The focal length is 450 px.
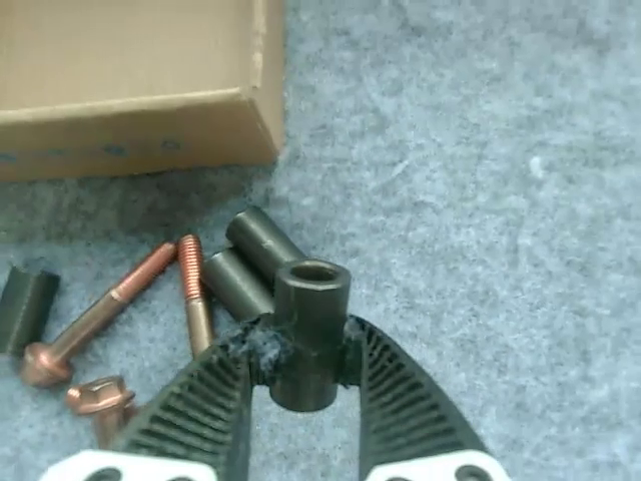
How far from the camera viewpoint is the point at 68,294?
195mm

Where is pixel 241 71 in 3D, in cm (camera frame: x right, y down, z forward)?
(-4.0, -7.6, 20.4)

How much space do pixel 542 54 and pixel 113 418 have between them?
0.220 metres

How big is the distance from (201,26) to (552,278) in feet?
0.618

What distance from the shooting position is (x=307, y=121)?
197mm

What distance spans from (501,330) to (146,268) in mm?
142

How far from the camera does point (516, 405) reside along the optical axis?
0.538ft

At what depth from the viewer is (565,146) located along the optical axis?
0.181 meters

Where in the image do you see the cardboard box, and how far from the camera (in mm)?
(130, 130), 160 mm

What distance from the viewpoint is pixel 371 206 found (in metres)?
0.185

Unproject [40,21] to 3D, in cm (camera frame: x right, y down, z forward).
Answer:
(-14.5, -10.9, 22.3)

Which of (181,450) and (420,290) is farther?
(420,290)

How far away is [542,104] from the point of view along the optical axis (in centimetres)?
18.5

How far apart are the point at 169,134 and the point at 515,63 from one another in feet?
0.468

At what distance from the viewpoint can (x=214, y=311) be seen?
0.184 metres

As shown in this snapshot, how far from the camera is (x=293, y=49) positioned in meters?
0.205

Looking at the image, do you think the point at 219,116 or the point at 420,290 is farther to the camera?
the point at 420,290

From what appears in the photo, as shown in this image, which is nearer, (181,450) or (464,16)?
(181,450)
